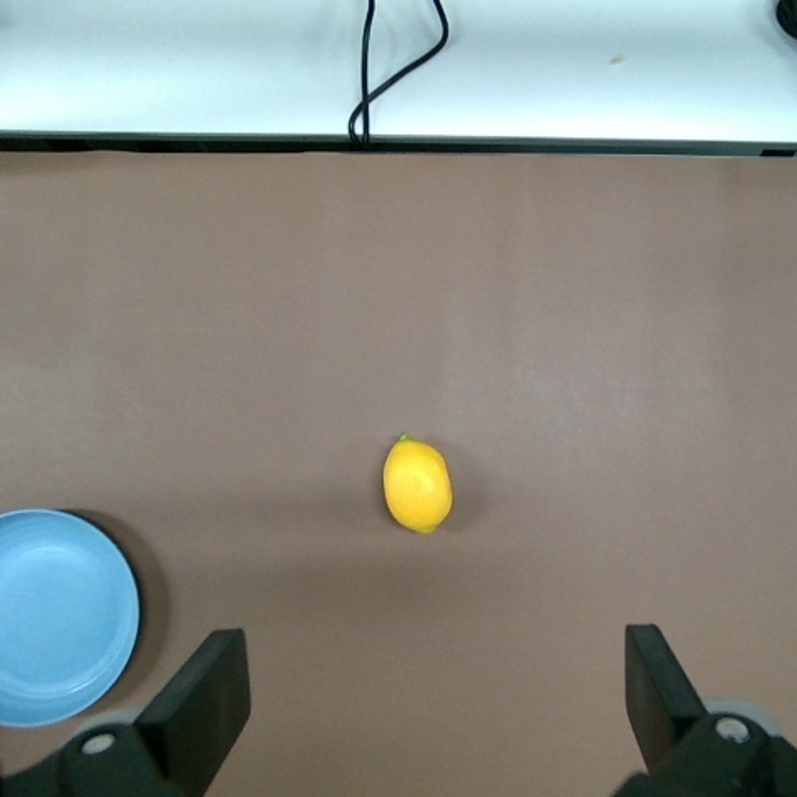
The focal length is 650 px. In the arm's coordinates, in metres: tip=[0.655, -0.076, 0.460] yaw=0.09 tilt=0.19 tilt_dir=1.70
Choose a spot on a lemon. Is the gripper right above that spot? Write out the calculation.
Lemon: at (419, 498)
Spot straight below the gripper: (469, 497)
Gap right in the image ≈ -0.043 m
Gap up in the image ≈ 0.003 m
Image right, in the arm's axes = (cos(yaw), sin(yaw)) = (cos(0.09), sin(0.09)) = (0.996, 0.090)
Image up, in the arm's axes = (-sin(yaw), cos(yaw)) = (-0.090, 0.996)
Move = gap right × image right + gap up × image up = -0.043 × (0.996, 0.090) + 0.003 × (-0.090, 0.996) = (-0.043, -0.001) m
Goal = tip + move = (0.655, -0.076) + (-0.043, -0.001) = (0.612, -0.077) m
Length of the move = √((-0.043)² + (-0.001)²) = 0.043 m
Lined up (within 0.02 m)? 0.043 ≥ 0.02, so no
